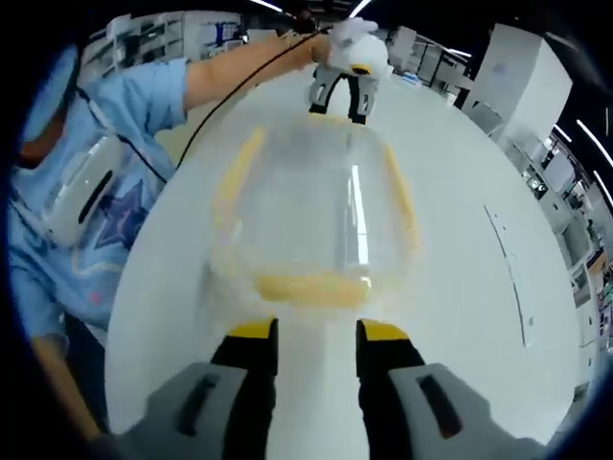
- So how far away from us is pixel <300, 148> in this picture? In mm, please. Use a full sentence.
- Pixel <300, 148> sits 296 millimetres from the camera.
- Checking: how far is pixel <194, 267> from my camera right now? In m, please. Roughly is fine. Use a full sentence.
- Pixel <194, 267> has a depth from the camera of 0.17 metres.
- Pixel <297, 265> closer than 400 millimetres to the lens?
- yes
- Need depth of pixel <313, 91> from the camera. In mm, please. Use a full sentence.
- From the lens, pixel <313, 91> is about 228 millimetres away.
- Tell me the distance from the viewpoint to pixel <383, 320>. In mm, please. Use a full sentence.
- Looking through the camera, pixel <383, 320> is about 168 millimetres away.
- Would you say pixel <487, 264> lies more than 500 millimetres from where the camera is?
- no
